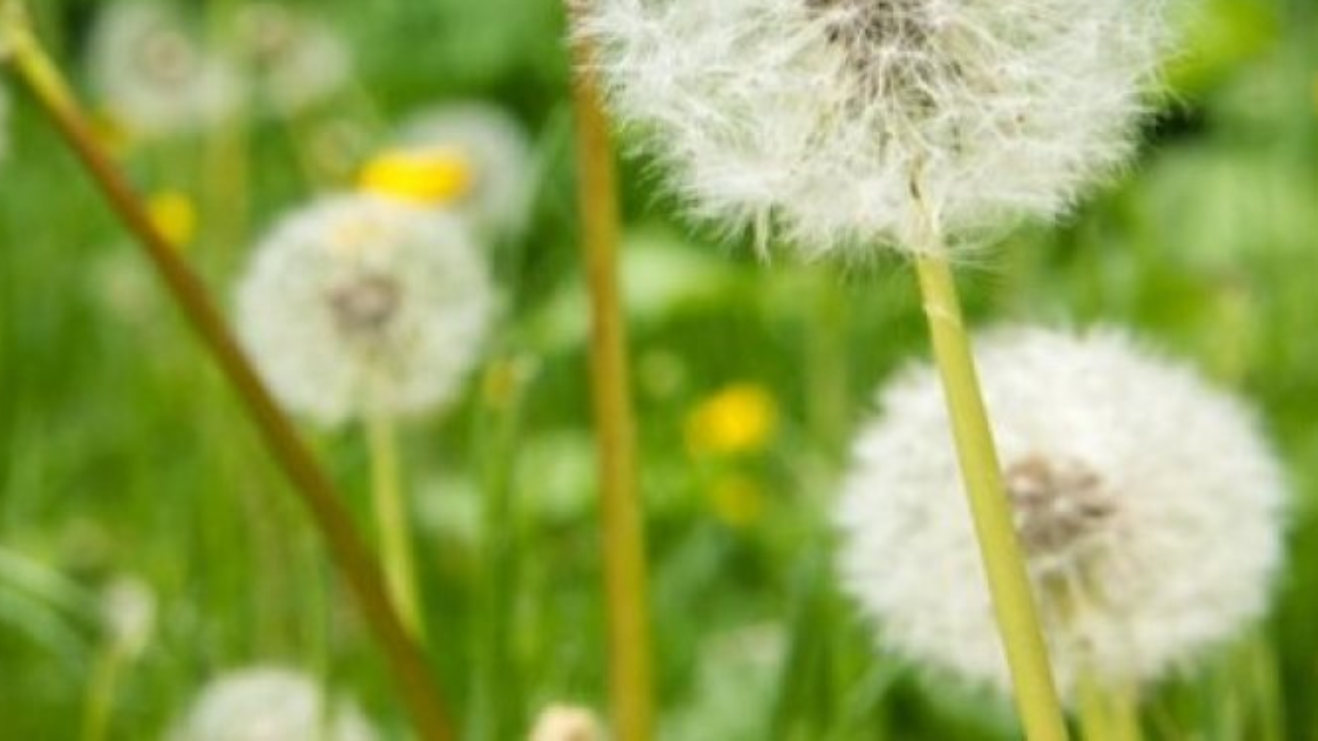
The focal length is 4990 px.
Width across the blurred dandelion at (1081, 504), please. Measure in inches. approximately 1.7 inches
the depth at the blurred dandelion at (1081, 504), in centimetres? approximately 48.4 centimetres
